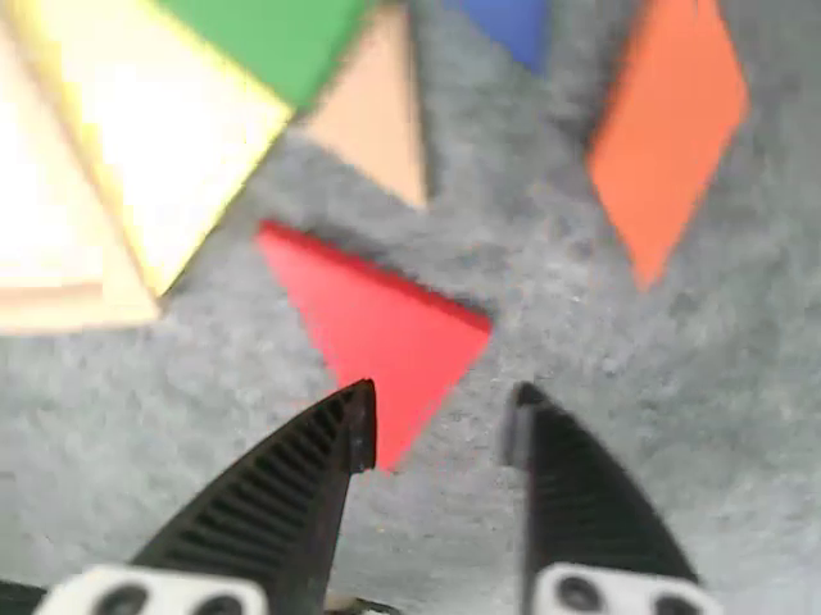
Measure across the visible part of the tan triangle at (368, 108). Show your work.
Real size ≈ 2.4 cm
Endpoints: (309, 114), (418, 104)
Size in pixels = sqrt((418 - 309)^2 + (114 - 104)^2) = 109 px
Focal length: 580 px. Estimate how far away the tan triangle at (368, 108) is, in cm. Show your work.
Distance from the camera = focal length * real size / size in pixels = 580 * 2.4 / 109 = 12.8 cm
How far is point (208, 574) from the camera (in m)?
0.08
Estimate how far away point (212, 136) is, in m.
0.14
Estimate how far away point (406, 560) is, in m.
0.24
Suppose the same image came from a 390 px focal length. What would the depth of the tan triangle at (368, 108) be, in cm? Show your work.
Distance from the camera = focal length * real size / size in pixels = 390 * 2.4 / 109 = 8.6 cm
